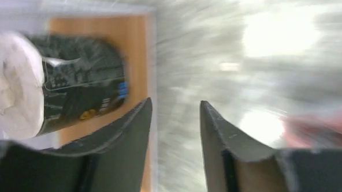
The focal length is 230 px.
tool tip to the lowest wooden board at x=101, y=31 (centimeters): 18.3
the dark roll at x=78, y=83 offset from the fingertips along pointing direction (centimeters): 4.8
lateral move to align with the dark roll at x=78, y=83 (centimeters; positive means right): -9.4
